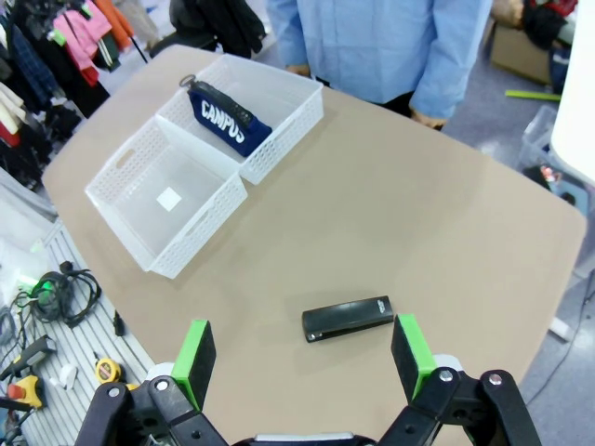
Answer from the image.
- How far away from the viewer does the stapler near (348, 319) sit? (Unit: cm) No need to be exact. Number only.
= 40
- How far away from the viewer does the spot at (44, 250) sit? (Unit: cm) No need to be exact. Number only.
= 85
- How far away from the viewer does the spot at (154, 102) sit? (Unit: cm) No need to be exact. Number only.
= 79
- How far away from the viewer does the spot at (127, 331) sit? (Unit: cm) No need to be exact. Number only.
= 66
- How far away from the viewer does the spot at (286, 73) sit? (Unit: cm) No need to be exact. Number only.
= 60
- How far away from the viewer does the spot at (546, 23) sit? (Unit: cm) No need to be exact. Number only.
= 127
